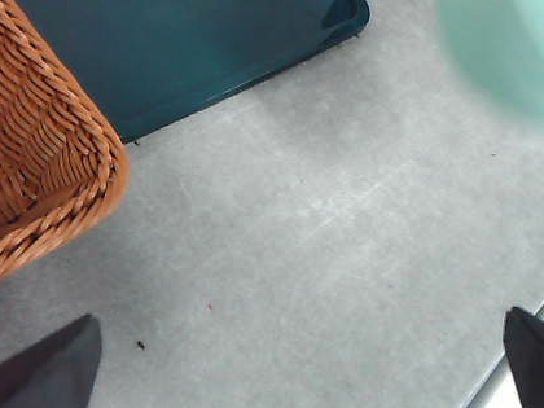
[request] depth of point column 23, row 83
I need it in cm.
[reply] 30.3 cm
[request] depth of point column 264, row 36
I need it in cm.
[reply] 43.7 cm
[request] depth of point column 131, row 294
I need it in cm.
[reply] 33.0 cm
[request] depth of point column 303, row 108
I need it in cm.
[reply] 42.8 cm
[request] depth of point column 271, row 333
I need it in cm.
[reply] 35.0 cm
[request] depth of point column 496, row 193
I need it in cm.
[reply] 46.5 cm
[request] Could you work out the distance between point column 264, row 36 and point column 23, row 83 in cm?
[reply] 19.0 cm
